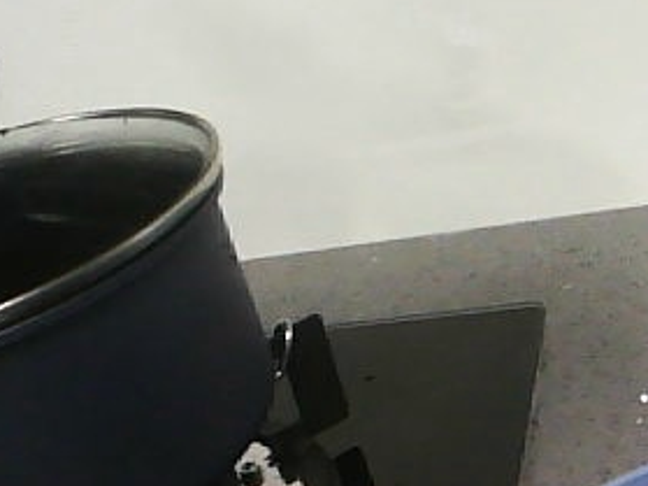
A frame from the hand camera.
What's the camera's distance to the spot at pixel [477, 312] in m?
about 0.538 m

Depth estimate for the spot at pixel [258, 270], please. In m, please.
about 0.662 m

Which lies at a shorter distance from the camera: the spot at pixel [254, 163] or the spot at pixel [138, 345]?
the spot at pixel [138, 345]

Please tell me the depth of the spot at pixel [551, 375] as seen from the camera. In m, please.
about 0.483 m

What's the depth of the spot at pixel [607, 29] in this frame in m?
about 0.568 m

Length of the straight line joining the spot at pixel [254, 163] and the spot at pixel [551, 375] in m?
about 0.242 m

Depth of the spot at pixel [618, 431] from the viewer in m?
about 0.434 m

